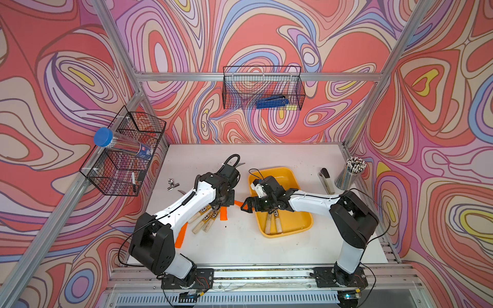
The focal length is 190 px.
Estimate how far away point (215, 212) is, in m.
0.906
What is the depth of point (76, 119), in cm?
61.1
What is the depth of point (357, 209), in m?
0.533
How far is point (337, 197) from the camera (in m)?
0.528
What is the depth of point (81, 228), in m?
0.632
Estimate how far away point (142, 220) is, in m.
0.441
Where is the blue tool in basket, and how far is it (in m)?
(281, 100), 0.881 m
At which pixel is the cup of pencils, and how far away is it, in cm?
(354, 166), 88.1 cm
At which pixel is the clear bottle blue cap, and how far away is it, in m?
(104, 137), 0.634 m
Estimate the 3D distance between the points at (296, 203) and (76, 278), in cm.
75.7
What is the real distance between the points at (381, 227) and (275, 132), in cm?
75.8
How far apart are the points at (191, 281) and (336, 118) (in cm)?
110.6
